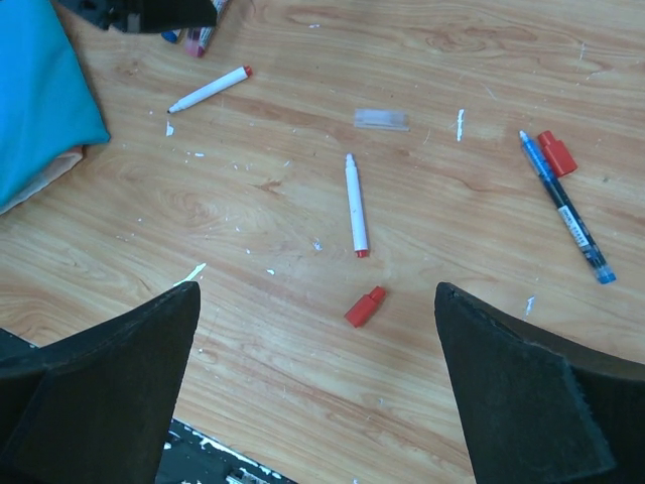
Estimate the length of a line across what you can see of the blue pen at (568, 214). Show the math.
Actual size ≈ 12.1 cm
Edges: (519, 131), (609, 282)
Size in pixels = √((609 − 519)² + (282 − 131)²) = 176 px
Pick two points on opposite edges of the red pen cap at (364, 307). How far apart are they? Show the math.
Actual size ≈ 3.4 cm
Edges: (351, 323), (382, 289)
Size in pixels = √((382 − 351)² + (323 − 289)²) = 46 px
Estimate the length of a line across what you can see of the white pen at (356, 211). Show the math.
Actual size ≈ 8.3 cm
Edges: (349, 153), (362, 257)
Size in pixels = √((362 − 349)² + (257 − 153)²) = 105 px
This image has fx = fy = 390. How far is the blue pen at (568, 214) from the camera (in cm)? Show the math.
Distance = focal length × actual size / size in pixels = 390 × 12.1 / 176 = 26.8 cm
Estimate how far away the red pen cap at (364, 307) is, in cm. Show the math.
Distance = focal length × actual size / size in pixels = 390 × 3.4 / 46 = 28.8 cm
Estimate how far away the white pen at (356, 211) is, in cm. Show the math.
Distance = focal length × actual size / size in pixels = 390 × 8.3 / 105 = 30.8 cm
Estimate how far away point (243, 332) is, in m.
0.311
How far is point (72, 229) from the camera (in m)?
0.363
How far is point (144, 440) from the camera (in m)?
0.104
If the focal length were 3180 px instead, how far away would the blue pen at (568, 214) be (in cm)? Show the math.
Distance = focal length × actual size / size in pixels = 3180 × 12.1 / 176 = 218.6 cm
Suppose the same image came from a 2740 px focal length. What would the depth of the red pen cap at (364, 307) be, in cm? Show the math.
Distance = focal length × actual size / size in pixels = 2740 × 3.4 / 46 = 202.5 cm
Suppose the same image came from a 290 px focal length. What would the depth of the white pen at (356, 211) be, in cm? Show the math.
Distance = focal length × actual size / size in pixels = 290 × 8.3 / 105 = 22.9 cm
